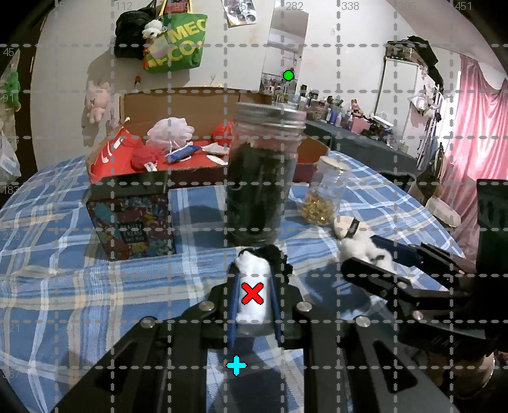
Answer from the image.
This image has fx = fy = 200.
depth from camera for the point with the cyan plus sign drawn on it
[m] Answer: 0.10 m from the camera.
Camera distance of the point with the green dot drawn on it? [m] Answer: Approximately 1.13 m.
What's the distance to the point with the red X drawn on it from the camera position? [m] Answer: 0.10 m from the camera.
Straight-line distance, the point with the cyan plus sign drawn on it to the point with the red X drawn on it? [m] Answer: Around 0.06 m, point to point.
